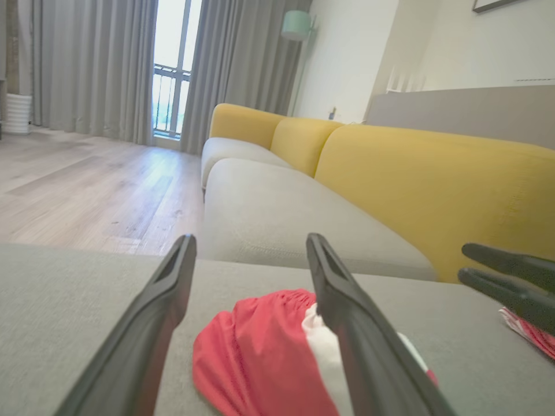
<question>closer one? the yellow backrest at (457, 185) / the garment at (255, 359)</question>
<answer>The garment.</answer>
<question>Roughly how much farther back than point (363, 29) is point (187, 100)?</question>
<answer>Approx. 4.1 ft.</answer>
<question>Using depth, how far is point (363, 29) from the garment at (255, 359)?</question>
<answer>Approx. 8.0 ft.</answer>
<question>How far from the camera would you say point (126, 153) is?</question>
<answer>Approx. 8.7 ft.</answer>
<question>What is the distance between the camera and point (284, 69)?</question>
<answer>Approx. 11.5 ft.</answer>
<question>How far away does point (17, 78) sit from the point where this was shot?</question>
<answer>Approx. 7.6 ft.</answer>
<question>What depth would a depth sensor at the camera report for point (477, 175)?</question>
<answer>Approx. 2.5 ft.</answer>
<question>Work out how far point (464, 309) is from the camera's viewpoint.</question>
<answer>Approx. 1.5 ft.</answer>
